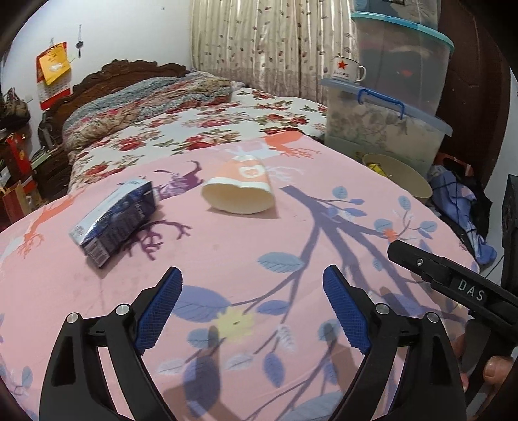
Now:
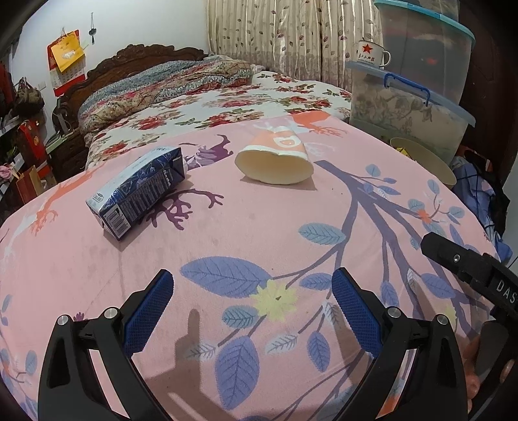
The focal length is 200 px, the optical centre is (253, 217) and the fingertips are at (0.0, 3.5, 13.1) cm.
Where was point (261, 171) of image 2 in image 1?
[226, 202]
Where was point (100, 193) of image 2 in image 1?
[81, 226]
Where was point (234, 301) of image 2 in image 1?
[197, 325]
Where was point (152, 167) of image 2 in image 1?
[126, 202]
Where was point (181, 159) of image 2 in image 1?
[152, 193]
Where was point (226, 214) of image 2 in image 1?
[192, 245]
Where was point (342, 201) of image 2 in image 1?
[304, 228]
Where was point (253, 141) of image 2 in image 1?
[219, 172]
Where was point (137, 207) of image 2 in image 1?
[114, 238]
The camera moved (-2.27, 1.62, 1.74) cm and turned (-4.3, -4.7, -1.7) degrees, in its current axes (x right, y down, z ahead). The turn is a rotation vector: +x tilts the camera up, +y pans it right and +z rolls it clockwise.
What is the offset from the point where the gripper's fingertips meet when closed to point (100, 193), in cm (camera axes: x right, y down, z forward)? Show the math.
Same point in image 1: (81, 226)
Lens distortion: too large to triangulate
Estimated depth ≈ 16.3 cm
Right of the camera ≈ -16.0 cm
Down from the camera ≈ -2.5 cm
Offset = (right, down, depth) - fingertips = (-16.0, -2.5, 16.3) - (0.0, 3.5, 13.1) = (-16.0, -6.0, 3.2) cm
Between the fingers? no
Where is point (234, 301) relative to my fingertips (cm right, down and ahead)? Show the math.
Same point in image 1: (197, 325)
Lens distortion: too large to triangulate
Estimated depth ≈ 13.9 cm
Right of the camera ≈ -1.5 cm
Down from the camera ≈ 6.2 cm
Offset = (right, down, depth) - fingertips = (-1.5, 6.2, 13.9) - (0.0, 3.5, 13.1) = (-1.5, 2.7, 0.8) cm
Between the fingers? no
